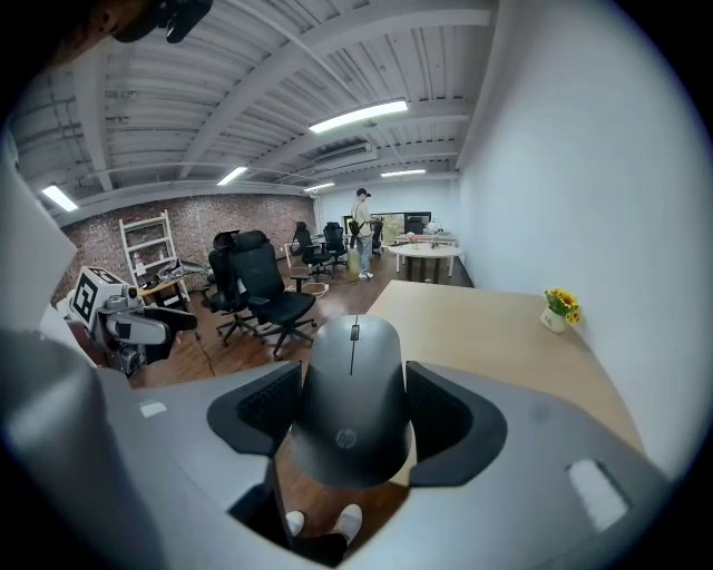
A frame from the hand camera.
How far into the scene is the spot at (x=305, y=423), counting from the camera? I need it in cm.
Looks like 7.3cm.
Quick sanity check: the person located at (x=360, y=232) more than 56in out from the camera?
yes
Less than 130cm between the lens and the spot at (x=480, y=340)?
yes
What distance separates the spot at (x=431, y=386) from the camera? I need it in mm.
Its depth is about 68mm.
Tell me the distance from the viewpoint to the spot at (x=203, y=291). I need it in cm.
Depth: 142.5cm.
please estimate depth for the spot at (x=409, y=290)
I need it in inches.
I'd say 39.6in.
